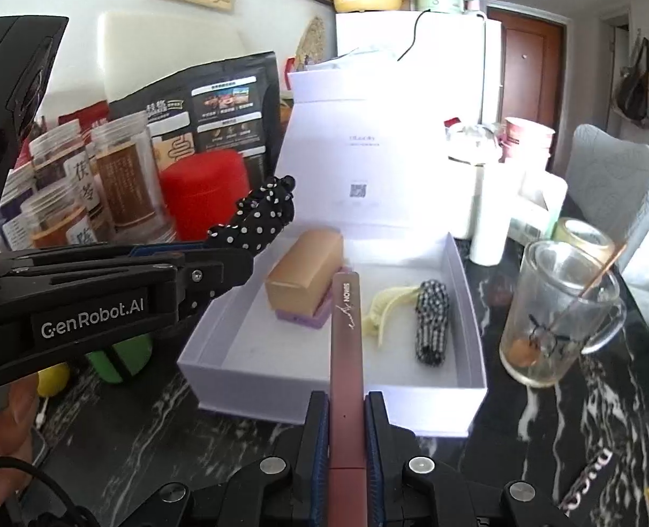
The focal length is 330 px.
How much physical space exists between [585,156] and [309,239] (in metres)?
0.778

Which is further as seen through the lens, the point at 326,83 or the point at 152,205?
the point at 326,83

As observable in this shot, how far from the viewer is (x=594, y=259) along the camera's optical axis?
214 millimetres

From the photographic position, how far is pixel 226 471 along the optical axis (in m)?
0.200

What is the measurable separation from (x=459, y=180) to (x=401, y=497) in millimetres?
413

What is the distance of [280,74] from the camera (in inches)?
31.99

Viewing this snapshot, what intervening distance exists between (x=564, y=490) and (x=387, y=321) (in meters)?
0.228

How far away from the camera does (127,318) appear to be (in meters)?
0.079

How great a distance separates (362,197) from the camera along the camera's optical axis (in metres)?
0.389

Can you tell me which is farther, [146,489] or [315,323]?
[315,323]

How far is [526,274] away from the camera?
0.702 feet

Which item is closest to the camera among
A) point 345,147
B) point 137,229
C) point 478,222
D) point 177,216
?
point 137,229

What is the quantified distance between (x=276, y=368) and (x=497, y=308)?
0.246 metres

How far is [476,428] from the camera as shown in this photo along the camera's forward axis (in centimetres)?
21.3

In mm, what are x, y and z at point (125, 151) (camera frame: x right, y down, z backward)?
(-178, -107, -246)

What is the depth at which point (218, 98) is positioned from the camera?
39.0 cm

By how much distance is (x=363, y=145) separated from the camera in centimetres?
42.1

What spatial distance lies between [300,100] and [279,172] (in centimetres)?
14.5

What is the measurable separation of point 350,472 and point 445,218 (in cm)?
32.6

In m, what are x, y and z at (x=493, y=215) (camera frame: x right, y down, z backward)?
(0.205, -0.065, -0.366)

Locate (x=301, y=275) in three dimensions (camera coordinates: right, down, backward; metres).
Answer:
(-0.021, 0.011, -0.303)

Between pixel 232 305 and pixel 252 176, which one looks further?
pixel 252 176

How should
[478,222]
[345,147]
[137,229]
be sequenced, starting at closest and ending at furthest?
[137,229]
[478,222]
[345,147]
